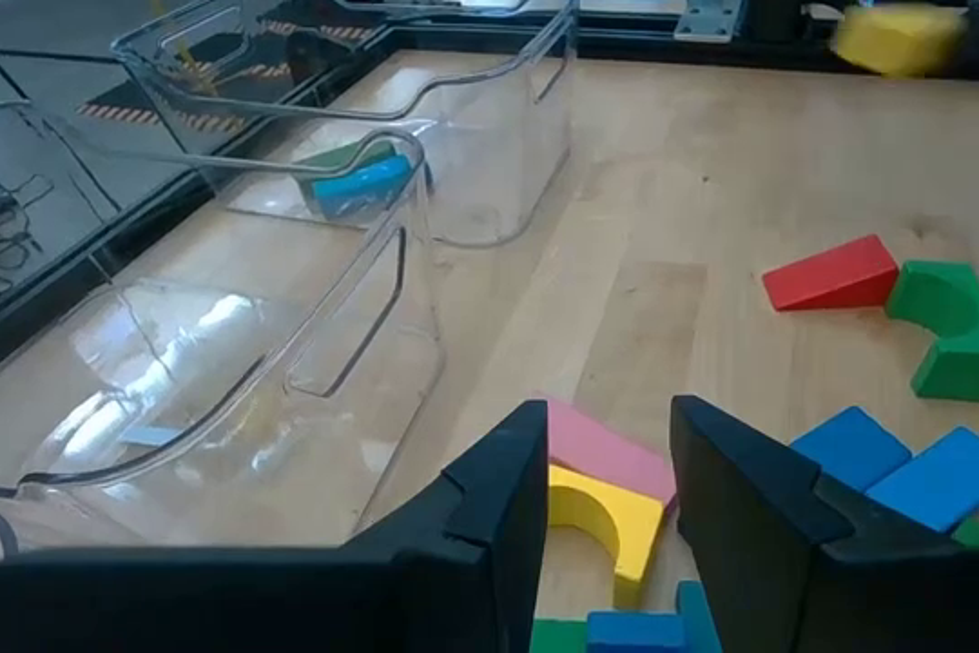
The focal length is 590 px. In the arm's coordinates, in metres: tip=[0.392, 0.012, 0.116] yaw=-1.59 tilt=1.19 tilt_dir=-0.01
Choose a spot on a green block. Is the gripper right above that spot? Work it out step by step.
Green block: at (940, 300)
Spot straight below the gripper: (599, 628)
Error right in the picture ≈ 0.167 m
Error up in the picture ≈ 0.144 m
Picture right, in the arm's axes = (cos(yaw), sin(yaw)) = (cos(-1.59), sin(-1.59)) = (-0.019, -1.000)
Picture up, in the arm's axes = (-sin(yaw), cos(yaw)) = (1.000, -0.019)
Move = error right · picture right + error up · picture up = 0.167 · (-0.019, -1.000) + 0.144 · (1.000, -0.019) = (0.141, -0.170) m
Target = tip + move = (0.392, 0.012) + (0.141, -0.170) = (0.533, -0.158) m
Length of the move = √(0.141² + (-0.170)²) = 0.221 m
Lined up (within 0.02 m)? 0.221 ≥ 0.02, so no
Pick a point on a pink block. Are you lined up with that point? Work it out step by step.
Pink block: at (590, 447)
Spot straight below the gripper: (599, 628)
Error right in the picture ≈ 0.001 m
Error up in the picture ≈ 0.072 m
Picture right, in the arm's axes = (cos(yaw), sin(yaw)) = (cos(-1.59), sin(-1.59)) = (-0.019, -1.000)
Picture up, in the arm's axes = (-sin(yaw), cos(yaw)) = (1.000, -0.019)
Move = error right · picture right + error up · picture up = 0.001 · (-0.019, -1.000) + 0.072 · (1.000, -0.019) = (0.072, -0.002) m
Target = tip + move = (0.392, 0.012) + (0.072, -0.002) = (0.464, 0.010) m
Length of the move = √(0.072² + (-0.002)²) = 0.072 m
Lined up (within 0.02 m)? 0.072 ≥ 0.02, so no
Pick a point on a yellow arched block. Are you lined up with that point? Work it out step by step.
Yellow arched block: at (613, 514)
Spot straight below the gripper: (599, 628)
Error right in the picture ≈ 0.006 m
Error up in the picture ≈ 0.035 m
Picture right, in the arm's axes = (cos(yaw), sin(yaw)) = (cos(-1.59), sin(-1.59)) = (-0.019, -1.000)
Picture up, in the arm's axes = (-sin(yaw), cos(yaw)) = (1.000, -0.019)
Move = error right · picture right + error up · picture up = 0.006 · (-0.019, -1.000) + 0.035 · (1.000, -0.019) = (0.035, -0.007) m
Target = tip + move = (0.392, 0.012) + (0.035, -0.007) = (0.427, 0.005) m
Length of the move = √(0.035² + (-0.007)²) = 0.036 m
Lined up (within 0.02 m)? 0.036 ≥ 0.02, so no
